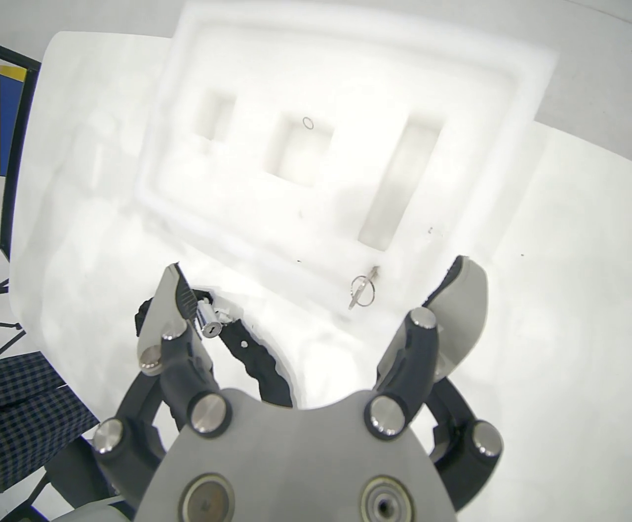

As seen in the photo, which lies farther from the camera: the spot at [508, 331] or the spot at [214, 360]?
the spot at [214, 360]
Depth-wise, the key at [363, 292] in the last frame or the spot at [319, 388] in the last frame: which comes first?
the key at [363, 292] in the last frame
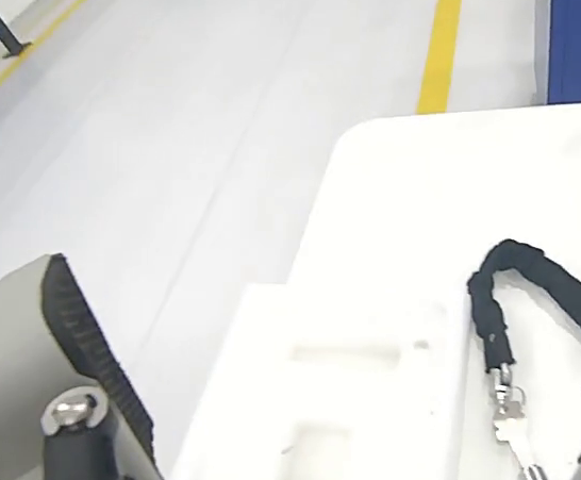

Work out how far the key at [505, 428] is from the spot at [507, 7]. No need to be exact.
~195cm
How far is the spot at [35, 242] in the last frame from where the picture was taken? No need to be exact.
~189cm
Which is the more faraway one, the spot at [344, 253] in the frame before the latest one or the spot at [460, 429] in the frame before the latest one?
the spot at [344, 253] in the frame before the latest one
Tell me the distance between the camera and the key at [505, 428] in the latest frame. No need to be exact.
~35cm
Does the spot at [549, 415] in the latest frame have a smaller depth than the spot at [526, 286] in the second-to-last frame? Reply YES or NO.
NO
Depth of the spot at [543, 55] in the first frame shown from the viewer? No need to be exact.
~12cm
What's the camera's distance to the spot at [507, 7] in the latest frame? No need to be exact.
~187cm
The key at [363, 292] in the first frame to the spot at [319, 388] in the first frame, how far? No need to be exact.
~12cm
